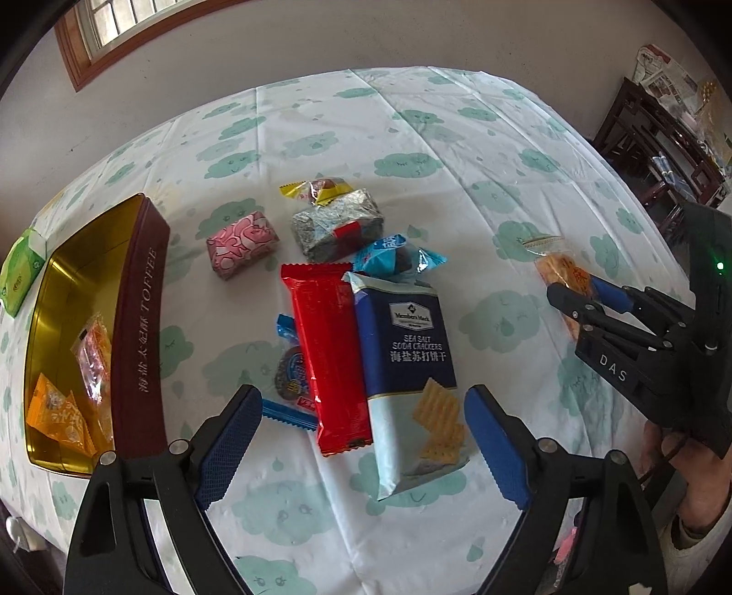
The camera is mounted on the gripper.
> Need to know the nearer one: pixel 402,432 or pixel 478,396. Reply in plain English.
Pixel 478,396 is the nearer one.
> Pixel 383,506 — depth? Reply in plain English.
Estimated at 14 centimetres.
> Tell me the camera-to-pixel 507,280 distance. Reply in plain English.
20 centimetres.
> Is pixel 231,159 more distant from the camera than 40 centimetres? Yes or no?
no
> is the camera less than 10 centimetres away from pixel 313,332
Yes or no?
no
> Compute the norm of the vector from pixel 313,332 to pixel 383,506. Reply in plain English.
Estimated: 11 centimetres.
